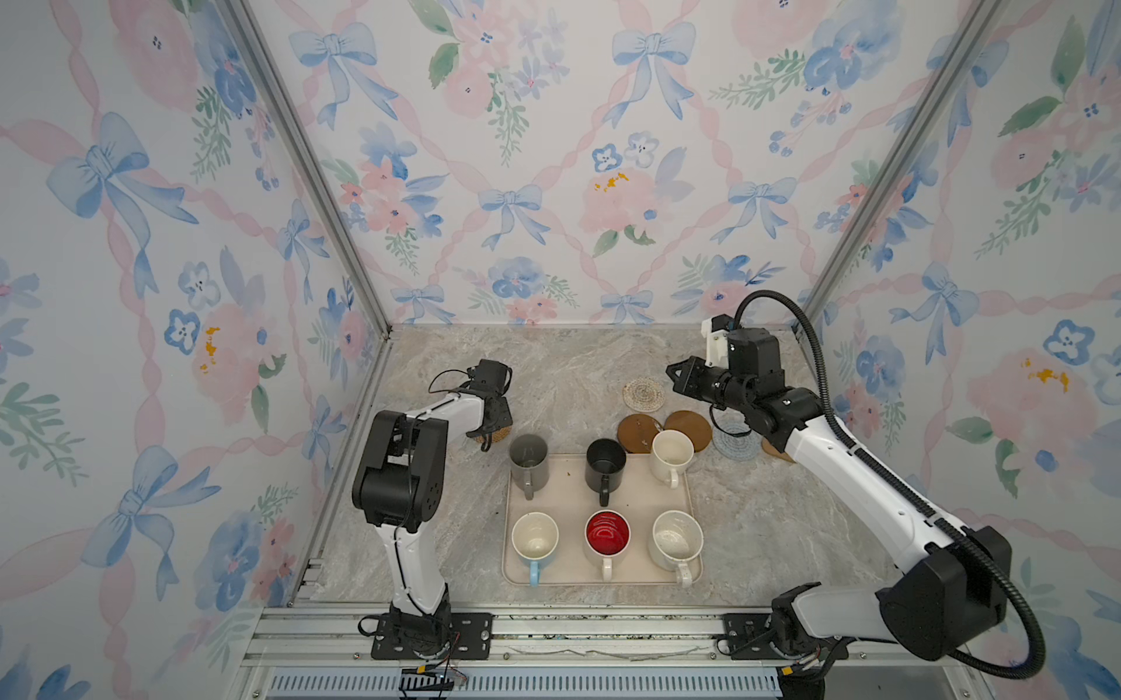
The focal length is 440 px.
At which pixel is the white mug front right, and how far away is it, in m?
(676, 536), 0.853 m
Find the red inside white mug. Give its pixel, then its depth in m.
(608, 532), 0.854 m
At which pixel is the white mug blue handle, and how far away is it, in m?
(535, 536), 0.844 m
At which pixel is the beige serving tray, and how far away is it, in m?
(641, 497), 0.918 m
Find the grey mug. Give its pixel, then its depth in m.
(528, 452), 0.883 m
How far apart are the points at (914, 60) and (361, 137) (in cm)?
103.6
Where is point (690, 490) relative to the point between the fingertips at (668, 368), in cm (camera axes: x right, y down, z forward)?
7.2, 25.5, 11.0
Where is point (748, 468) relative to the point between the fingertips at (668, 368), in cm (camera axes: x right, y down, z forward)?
21.2, 21.8, 15.1
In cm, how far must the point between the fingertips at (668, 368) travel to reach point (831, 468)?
34.4
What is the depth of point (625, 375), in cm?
113.1
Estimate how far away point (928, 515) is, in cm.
44.2
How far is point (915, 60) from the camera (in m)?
0.774
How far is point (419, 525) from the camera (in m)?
0.547
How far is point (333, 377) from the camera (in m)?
1.025
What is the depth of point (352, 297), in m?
1.112
